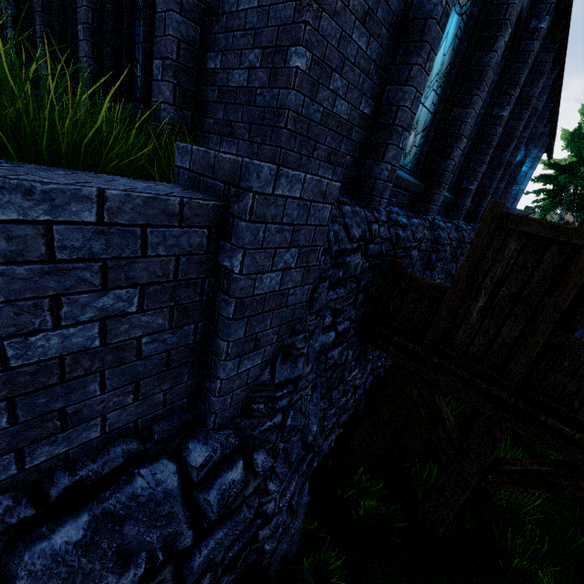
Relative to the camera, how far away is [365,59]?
3.66 m

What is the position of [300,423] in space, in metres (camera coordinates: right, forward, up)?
(0.10, 3.31, -1.49)

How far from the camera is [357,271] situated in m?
4.25

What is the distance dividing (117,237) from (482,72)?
7488 mm

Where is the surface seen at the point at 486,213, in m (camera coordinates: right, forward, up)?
(2.43, 3.64, 0.99)

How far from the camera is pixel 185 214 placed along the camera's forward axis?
1.83m

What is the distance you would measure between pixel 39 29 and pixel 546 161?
31.3 meters

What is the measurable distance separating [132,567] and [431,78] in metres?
7.39

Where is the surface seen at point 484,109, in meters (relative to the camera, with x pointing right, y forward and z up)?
(5.09, 7.74, 4.85)

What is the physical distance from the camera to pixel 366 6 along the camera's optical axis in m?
3.32

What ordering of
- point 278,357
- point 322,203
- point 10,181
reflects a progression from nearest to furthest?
point 10,181 < point 322,203 < point 278,357

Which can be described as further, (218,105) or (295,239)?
(218,105)

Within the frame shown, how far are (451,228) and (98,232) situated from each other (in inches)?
352

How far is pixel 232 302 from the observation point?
84.1 inches

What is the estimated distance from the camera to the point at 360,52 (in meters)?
3.55

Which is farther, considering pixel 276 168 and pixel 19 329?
pixel 276 168

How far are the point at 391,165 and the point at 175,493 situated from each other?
4711 millimetres

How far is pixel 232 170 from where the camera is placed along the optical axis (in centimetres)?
192

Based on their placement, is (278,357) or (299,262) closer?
(299,262)

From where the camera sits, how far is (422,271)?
7.70 meters

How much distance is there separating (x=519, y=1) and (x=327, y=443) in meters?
8.71

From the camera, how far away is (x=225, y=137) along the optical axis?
382 centimetres

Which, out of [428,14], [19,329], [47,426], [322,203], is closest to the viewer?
[19,329]
